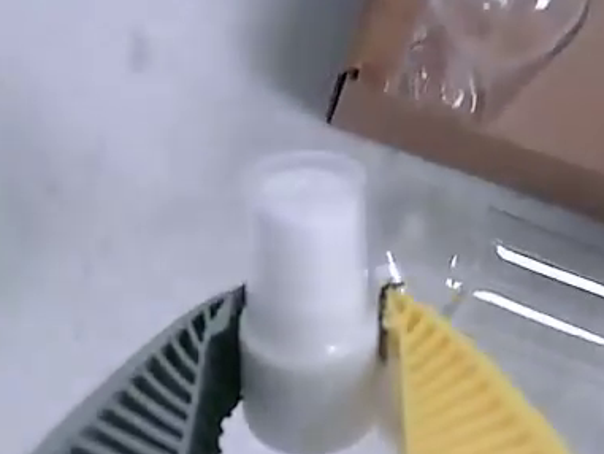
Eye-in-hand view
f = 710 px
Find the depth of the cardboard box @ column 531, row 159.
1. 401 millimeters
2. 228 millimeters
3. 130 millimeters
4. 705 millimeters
2. 228 millimeters
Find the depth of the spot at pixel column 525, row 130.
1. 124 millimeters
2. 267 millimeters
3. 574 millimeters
2. 267 millimeters
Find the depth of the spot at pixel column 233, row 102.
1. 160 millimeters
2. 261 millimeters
2. 261 millimeters
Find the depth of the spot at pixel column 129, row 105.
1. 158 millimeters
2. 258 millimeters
2. 258 millimeters
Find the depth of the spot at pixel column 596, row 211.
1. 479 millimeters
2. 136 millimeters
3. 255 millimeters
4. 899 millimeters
3. 255 millimeters
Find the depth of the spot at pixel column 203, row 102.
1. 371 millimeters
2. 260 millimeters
2. 260 millimeters
